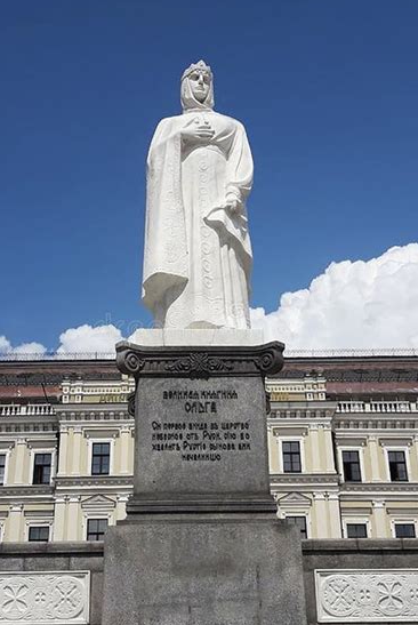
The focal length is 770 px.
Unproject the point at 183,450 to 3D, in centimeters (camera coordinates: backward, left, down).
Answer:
(-927, 31, 167)

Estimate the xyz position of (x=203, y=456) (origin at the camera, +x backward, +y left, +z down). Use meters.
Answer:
(-9.25, 0.06, 1.73)

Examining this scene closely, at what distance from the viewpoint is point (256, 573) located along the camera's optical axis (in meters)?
8.43

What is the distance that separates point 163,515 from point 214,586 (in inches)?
38.7

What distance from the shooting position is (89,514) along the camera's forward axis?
4656 centimetres

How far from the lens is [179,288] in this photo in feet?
35.0

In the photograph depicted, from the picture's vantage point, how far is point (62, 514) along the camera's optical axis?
4647 cm

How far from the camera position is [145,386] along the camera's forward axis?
9572mm

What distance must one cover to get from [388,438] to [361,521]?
18.4 feet

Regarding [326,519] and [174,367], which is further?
[326,519]

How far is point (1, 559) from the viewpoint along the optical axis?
28.9ft

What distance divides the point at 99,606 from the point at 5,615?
107cm

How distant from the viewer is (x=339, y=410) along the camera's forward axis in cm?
4997

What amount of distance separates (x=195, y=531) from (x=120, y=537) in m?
0.84

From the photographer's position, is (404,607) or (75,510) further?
(75,510)

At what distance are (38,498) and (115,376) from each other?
10.0m

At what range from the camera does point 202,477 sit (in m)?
9.14

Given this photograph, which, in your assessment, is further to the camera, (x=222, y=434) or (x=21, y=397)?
(x=21, y=397)

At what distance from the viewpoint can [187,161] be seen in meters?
11.4

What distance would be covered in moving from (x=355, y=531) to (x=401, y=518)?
300cm

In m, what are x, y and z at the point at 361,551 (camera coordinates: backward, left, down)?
(-8.95, -1.77, 2.78)
